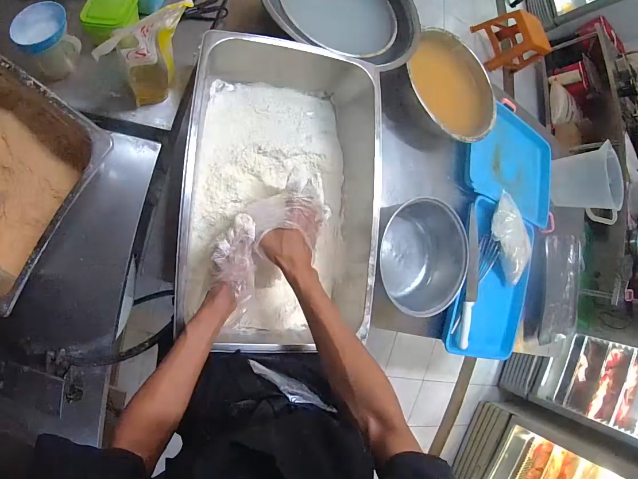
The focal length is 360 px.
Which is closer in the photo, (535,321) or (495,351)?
(495,351)

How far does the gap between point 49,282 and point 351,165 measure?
24.47 inches

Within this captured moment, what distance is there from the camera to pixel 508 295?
38.29 inches

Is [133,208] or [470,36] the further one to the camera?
[470,36]

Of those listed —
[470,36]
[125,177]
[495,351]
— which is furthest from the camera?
[470,36]

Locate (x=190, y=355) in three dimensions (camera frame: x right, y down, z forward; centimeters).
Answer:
(-16.3, 15.0, 41.8)

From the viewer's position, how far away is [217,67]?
647 millimetres

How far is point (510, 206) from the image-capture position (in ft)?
2.85

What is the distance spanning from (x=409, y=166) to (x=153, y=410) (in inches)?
28.25

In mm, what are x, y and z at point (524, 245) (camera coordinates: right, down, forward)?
(552, 6, 827)

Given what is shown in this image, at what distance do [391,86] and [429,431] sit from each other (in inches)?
74.61

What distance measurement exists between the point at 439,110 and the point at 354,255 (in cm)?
37.8

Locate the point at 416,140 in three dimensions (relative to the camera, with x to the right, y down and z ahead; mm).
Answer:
(249, -248, 844)

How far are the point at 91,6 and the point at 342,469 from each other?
0.79m

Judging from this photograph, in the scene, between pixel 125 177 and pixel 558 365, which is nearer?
pixel 125 177

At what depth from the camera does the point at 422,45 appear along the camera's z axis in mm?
677

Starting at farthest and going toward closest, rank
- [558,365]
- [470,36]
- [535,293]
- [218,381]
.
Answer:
[470,36] → [558,365] → [535,293] → [218,381]

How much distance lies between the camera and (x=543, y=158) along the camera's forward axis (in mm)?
999

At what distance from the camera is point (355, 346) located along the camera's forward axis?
45.4cm

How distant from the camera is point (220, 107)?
2.086ft

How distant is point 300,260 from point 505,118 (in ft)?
2.70

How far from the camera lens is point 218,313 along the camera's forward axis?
18.29 inches

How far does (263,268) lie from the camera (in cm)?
61.3
